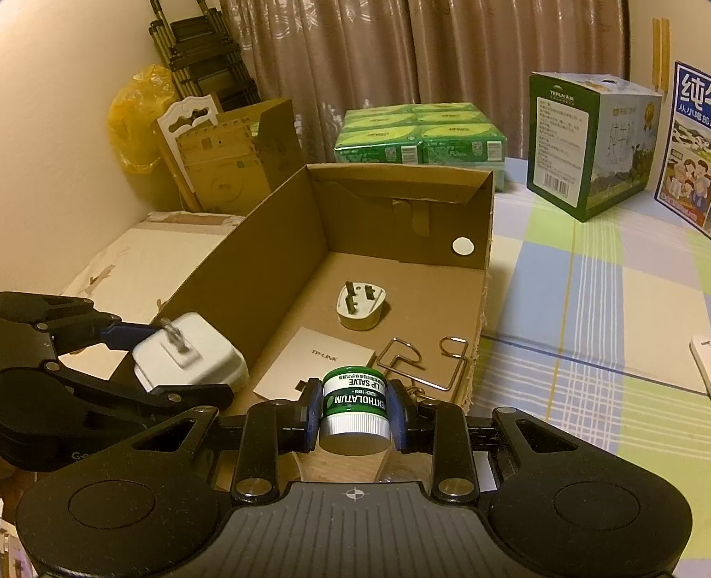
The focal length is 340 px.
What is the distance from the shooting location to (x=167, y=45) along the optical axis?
1158 millimetres

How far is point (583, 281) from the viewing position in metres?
0.347

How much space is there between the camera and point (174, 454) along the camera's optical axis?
0.061 metres

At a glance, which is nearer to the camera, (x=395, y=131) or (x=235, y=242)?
(x=235, y=242)

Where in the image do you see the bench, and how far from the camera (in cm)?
(586, 309), 31.8 cm

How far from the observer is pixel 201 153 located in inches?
43.88

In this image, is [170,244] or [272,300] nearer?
[272,300]

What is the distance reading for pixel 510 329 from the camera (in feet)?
1.053

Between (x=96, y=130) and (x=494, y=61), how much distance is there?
1.685 metres

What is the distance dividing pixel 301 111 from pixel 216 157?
28.73 inches

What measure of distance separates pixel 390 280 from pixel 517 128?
4.048 ft

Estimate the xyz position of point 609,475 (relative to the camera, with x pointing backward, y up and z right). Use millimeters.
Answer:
(-49, -38, 53)

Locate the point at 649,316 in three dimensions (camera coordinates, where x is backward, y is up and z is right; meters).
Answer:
(-0.289, -0.027, 0.339)

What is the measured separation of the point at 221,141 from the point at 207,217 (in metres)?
0.316

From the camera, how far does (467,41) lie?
1.053 meters

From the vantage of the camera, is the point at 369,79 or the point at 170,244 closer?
the point at 170,244

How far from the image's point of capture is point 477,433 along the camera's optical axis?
0.083 m

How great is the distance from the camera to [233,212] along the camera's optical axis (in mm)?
1251
